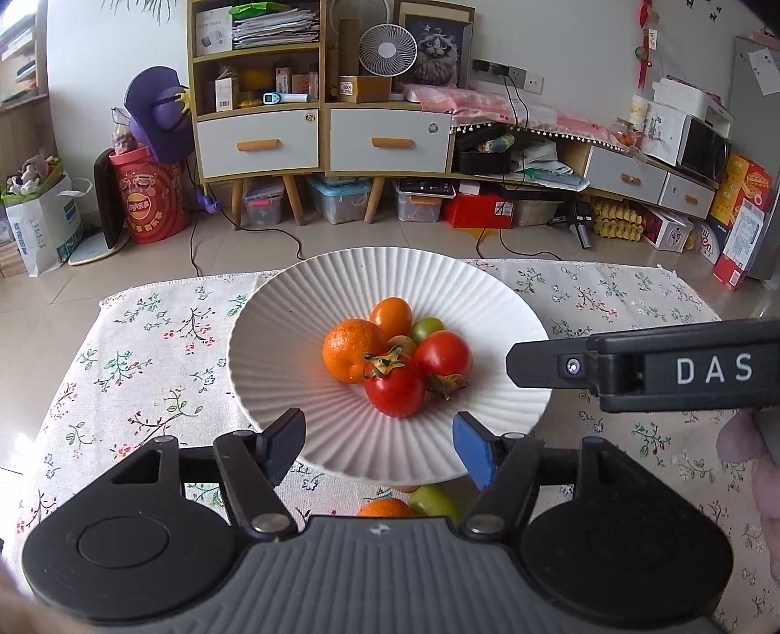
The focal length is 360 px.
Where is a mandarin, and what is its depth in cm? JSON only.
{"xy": [351, 355], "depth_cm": 21.5}
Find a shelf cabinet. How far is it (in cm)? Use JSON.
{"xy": [321, 136], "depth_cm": 91.6}
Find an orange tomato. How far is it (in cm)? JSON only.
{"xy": [391, 315], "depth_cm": 25.1}
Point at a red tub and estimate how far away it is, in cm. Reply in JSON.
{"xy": [148, 197], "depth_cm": 94.9}
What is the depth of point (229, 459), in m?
0.09
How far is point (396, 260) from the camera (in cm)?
29.8
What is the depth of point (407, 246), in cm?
106.4
